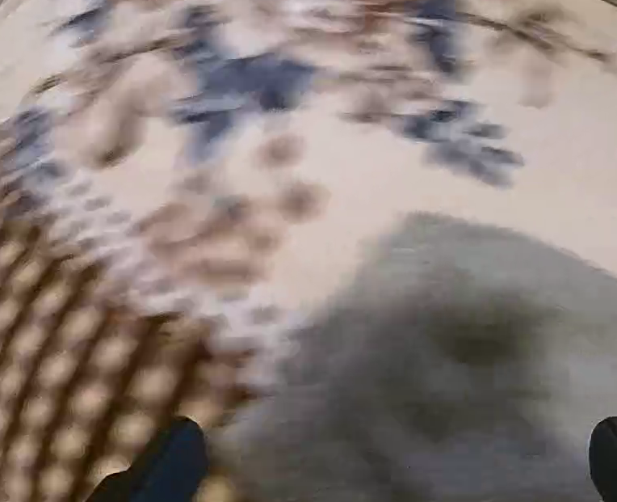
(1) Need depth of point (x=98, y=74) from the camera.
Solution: 348 millimeters.
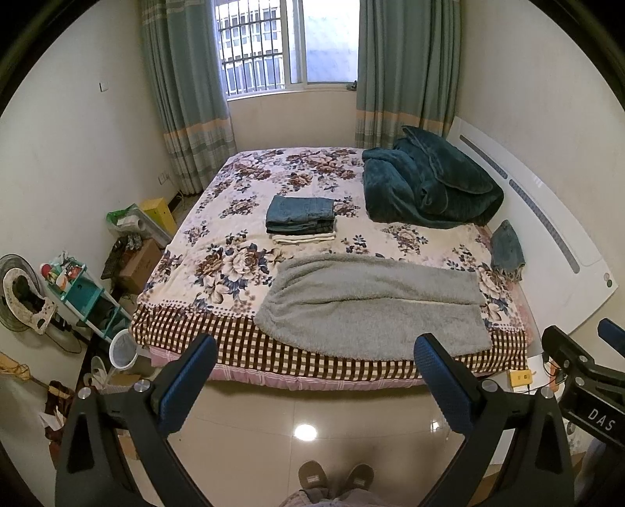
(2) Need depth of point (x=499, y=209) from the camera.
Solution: 1098 millimeters.
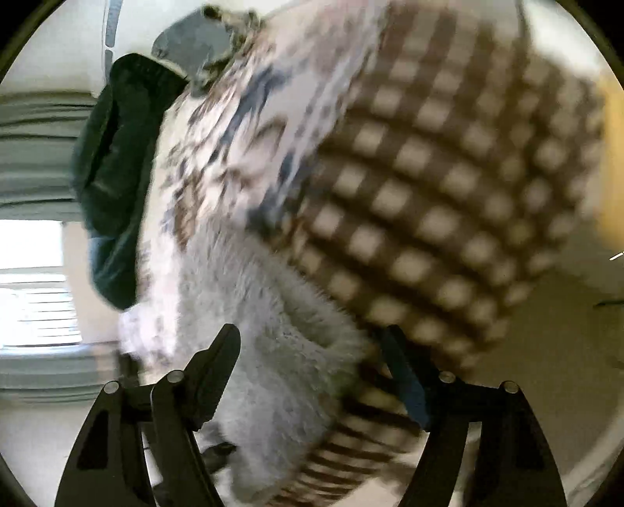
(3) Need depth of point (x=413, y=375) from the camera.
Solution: 74 millimeters.
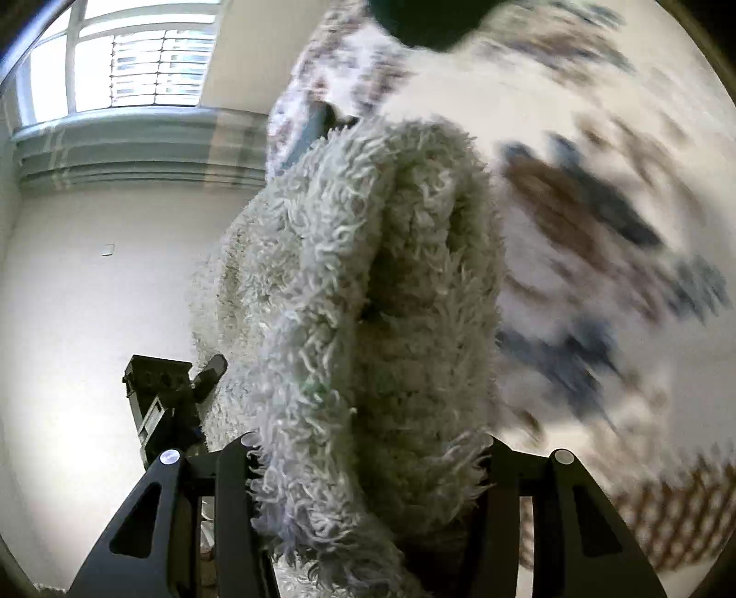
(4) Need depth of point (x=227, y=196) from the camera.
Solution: 1944 millimeters.
